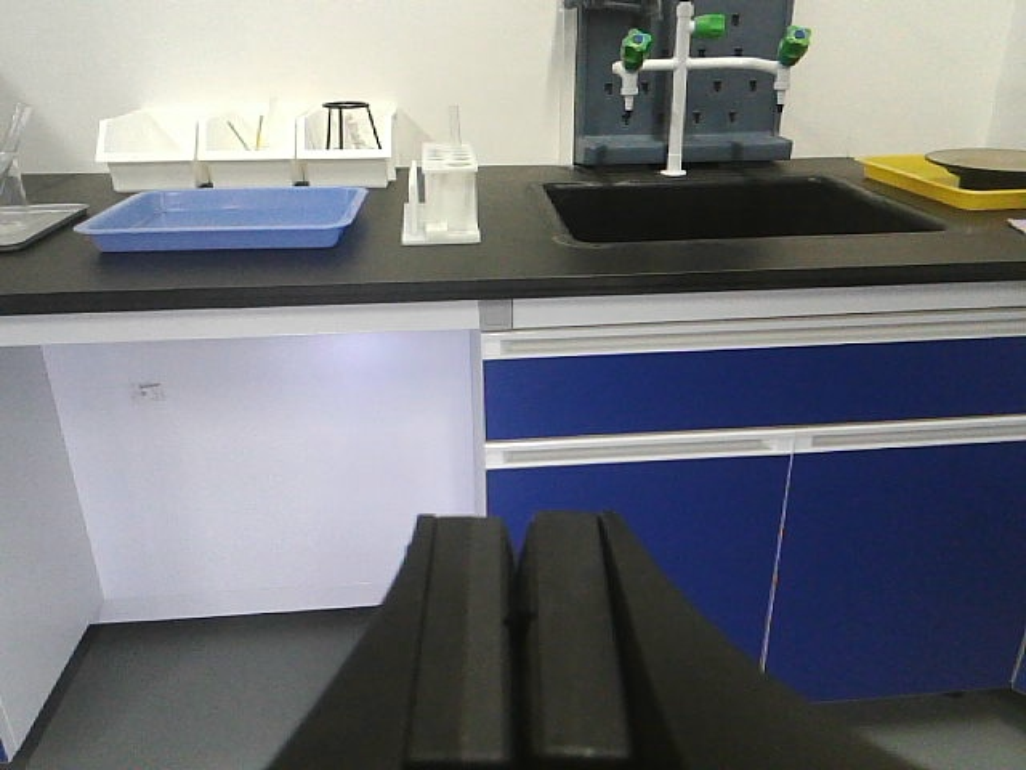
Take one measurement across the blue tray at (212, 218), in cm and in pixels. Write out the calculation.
Real span ≈ 33.1 cm
Opposite edges: (88, 221), (354, 216)
Span in pixels = √((354 − 88)² + (221 − 216)²) = 266 px
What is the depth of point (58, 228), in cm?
108.1
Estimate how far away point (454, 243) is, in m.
1.008
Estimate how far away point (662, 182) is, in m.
1.393
